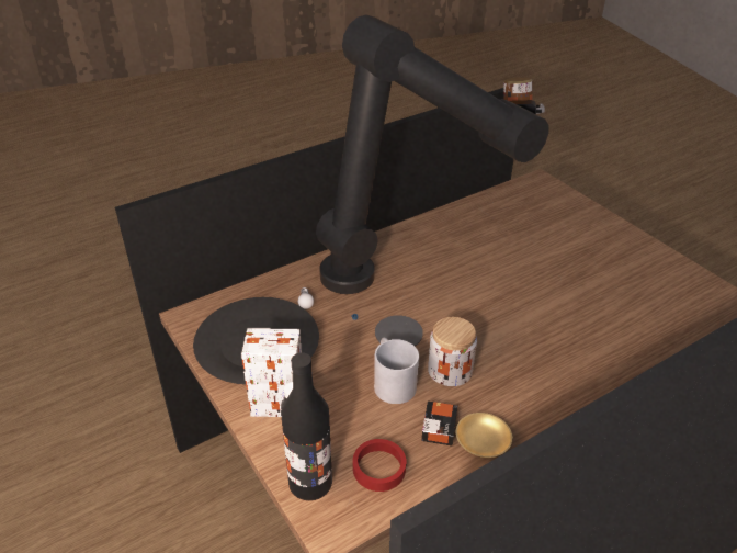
### Estimate how far from the lens the plate at (230, 330) is.
[A] 1.53 meters [B] 2.99 meters
[A] 1.53 meters

### Which has the lower depth value, the box at (439, 424) or the coaster at (399, 329)?
[A] the coaster [B] the box
[B] the box

### Determine whether point (581, 487) is positioned farther from the camera than the bottle at (306, 435).
[A] Yes [B] No
[B] No

### how much further back is point (89, 526) compared to point (226, 343)
[A] 0.18 meters [B] 1.45 meters [C] 0.73 meters [D] 0.36 meters
[D] 0.36 meters

